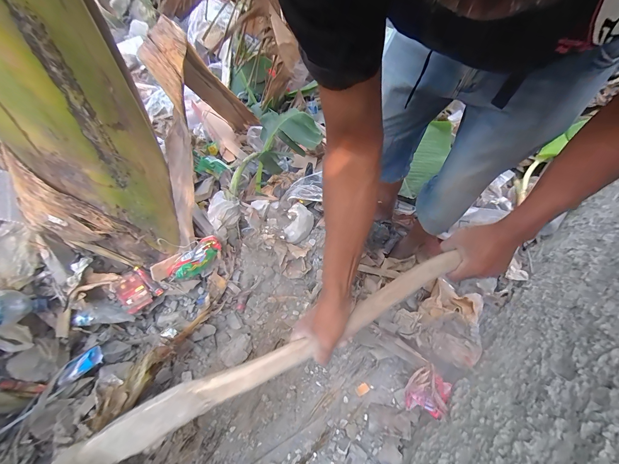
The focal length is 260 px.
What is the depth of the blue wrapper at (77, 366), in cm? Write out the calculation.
Opposite edges: (56, 382), (101, 350)
True span ≈ 14.4 cm
Apparent span = √((101 − 56)² + (382 − 350)²) = 55 px
Depth = focal length × true span / apparent span = 260 × 14.4 / 55 = 68.1 cm
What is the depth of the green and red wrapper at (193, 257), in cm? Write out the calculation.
Opposite edges: (174, 279), (216, 237)
True span ≈ 19.6 cm
Apparent span = √((216 − 174)² + (279 − 237)²) = 59 px
Depth = focal length × true span / apparent span = 260 × 19.6 / 59 = 86.4 cm
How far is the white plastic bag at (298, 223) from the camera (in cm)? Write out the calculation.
Opposite edges: (296, 202), (296, 244)
True span ≈ 14.9 cm
Apparent span = 244 − 202 = 42 px
Depth = focal length × true span / apparent span = 260 × 14.9 / 42 = 92.2 cm
